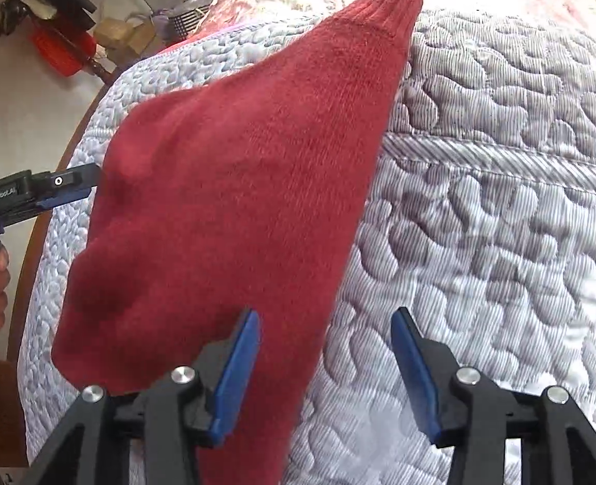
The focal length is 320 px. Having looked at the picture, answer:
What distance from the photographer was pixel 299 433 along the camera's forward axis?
0.612 ft

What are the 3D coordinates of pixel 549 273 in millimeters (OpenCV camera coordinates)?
(140, 18, 138)

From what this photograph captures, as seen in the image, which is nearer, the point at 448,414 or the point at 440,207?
the point at 448,414

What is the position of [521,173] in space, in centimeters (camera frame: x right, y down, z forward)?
(13.0, -4.1, 15.0)

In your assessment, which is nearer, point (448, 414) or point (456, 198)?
point (448, 414)

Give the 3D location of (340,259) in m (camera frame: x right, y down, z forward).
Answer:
(0.022, 0.009, 0.168)

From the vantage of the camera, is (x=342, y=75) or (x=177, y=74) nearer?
(x=342, y=75)

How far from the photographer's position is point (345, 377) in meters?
0.19

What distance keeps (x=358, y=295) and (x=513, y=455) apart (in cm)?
14.6

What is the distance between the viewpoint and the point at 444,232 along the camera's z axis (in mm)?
174

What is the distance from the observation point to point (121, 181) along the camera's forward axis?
224mm

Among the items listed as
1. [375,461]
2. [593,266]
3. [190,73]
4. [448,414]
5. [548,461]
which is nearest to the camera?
[548,461]

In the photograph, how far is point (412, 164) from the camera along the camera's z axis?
18.8cm

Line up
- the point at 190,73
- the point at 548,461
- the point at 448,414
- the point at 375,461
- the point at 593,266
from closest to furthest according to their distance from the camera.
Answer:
1. the point at 548,461
2. the point at 448,414
3. the point at 593,266
4. the point at 375,461
5. the point at 190,73

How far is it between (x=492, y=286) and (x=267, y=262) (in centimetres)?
12.5

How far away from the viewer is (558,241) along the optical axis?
137 mm

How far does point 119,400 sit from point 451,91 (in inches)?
9.04

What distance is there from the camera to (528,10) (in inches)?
16.15

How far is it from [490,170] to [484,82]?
61mm

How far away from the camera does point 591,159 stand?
124 millimetres

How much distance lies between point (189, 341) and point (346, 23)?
21.2 cm

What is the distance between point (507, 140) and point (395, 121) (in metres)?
0.07

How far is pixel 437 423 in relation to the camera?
0.06 meters
